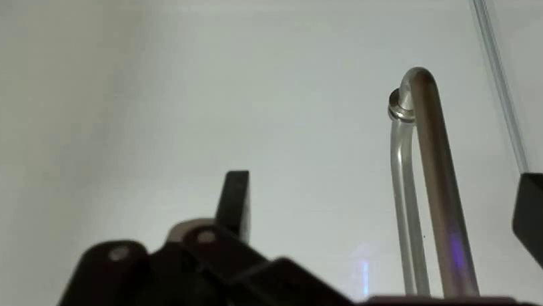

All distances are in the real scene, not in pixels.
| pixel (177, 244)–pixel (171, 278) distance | 8 mm |
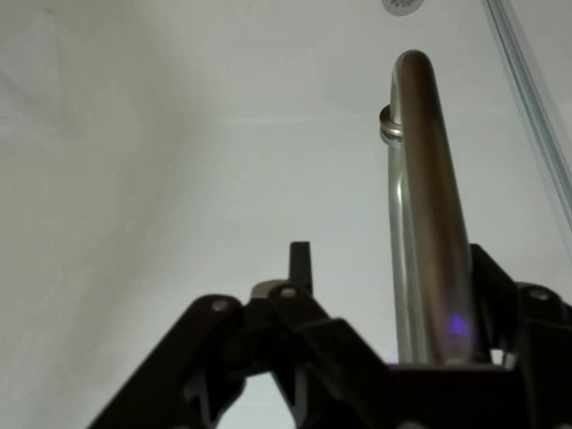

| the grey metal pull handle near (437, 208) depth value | 148 mm |
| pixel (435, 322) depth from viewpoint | 125 mm |
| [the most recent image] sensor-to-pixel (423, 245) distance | 143 mm |
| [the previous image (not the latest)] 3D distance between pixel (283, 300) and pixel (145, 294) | 38 mm |
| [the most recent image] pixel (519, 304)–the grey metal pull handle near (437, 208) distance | 43 mm |
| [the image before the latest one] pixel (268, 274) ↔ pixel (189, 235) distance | 29 mm |
